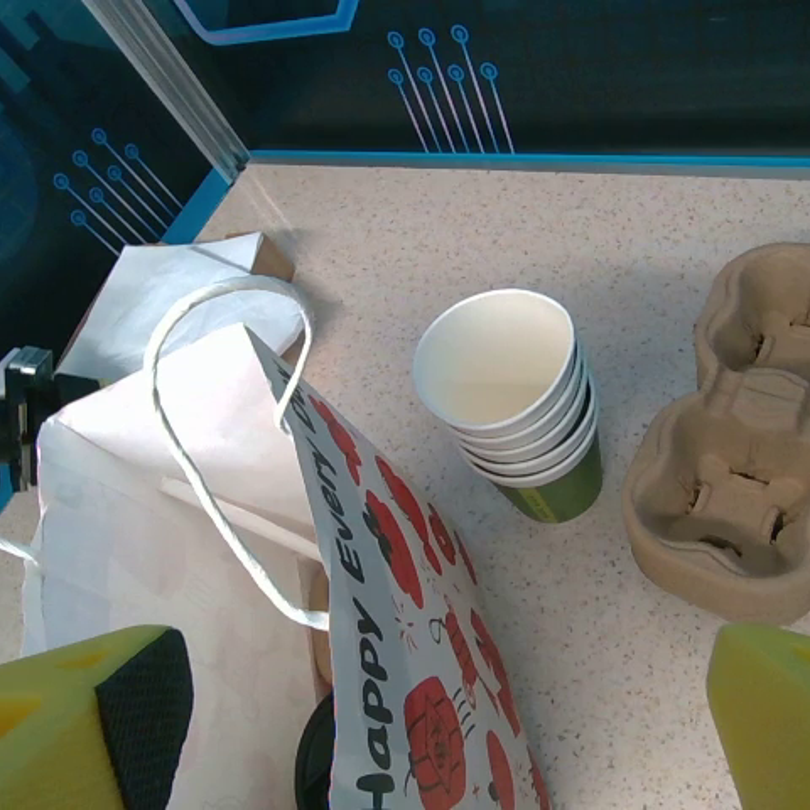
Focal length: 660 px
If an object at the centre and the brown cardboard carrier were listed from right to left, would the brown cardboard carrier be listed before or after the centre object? before
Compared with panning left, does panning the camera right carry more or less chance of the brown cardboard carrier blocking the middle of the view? more
